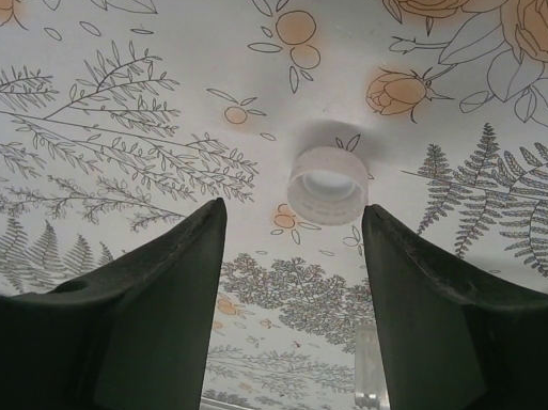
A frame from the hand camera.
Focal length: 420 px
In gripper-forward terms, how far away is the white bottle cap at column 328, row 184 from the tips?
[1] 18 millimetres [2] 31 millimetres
1
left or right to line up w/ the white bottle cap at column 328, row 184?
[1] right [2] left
1
